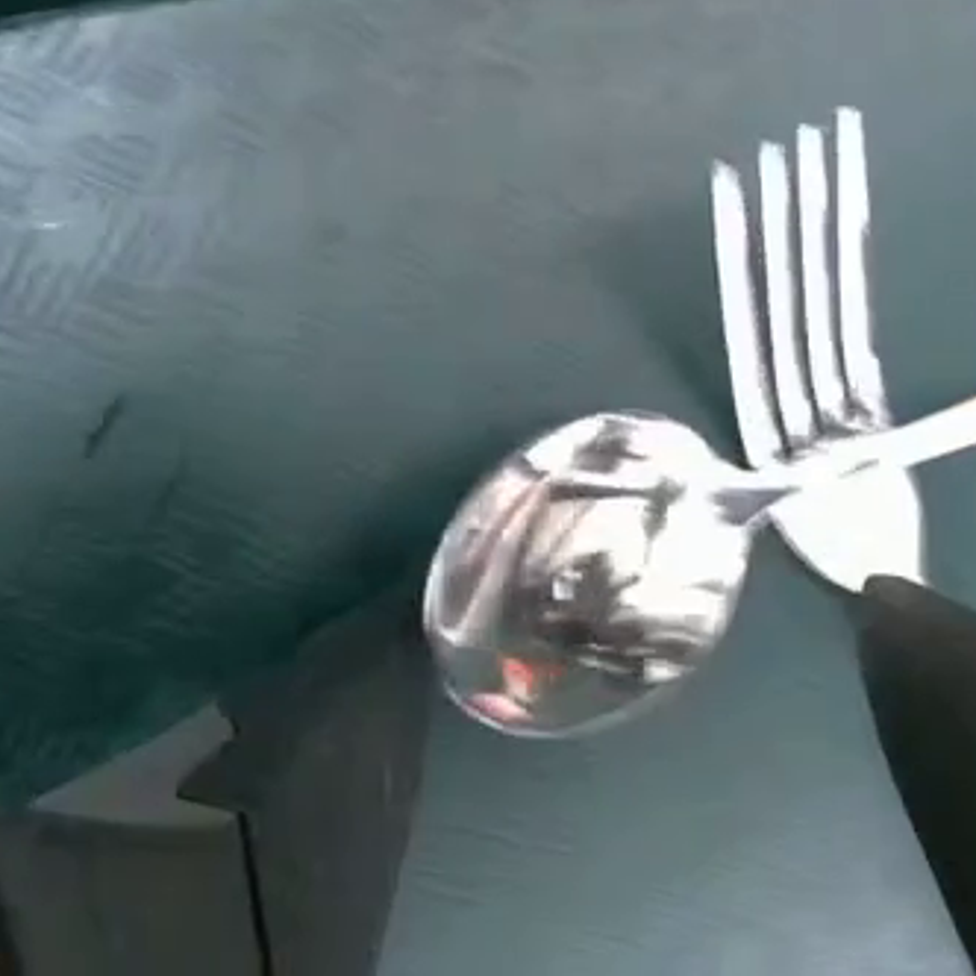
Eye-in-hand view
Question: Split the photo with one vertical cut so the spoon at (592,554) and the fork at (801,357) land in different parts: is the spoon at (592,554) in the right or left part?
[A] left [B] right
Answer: A

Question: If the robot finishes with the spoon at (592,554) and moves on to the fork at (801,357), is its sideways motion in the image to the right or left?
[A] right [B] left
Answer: A

